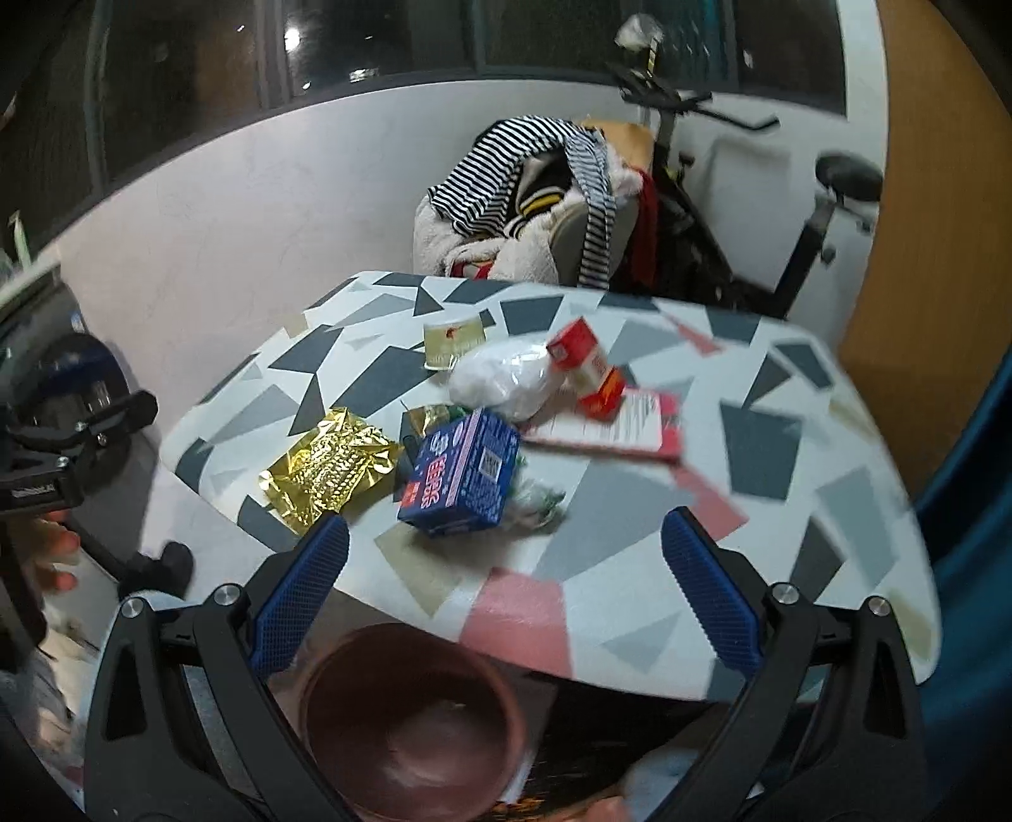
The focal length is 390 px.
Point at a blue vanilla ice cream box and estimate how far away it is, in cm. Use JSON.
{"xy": [462, 478], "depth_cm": 25.3}
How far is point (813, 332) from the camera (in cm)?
95.4
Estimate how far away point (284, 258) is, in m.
1.041
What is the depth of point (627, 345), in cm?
51.3
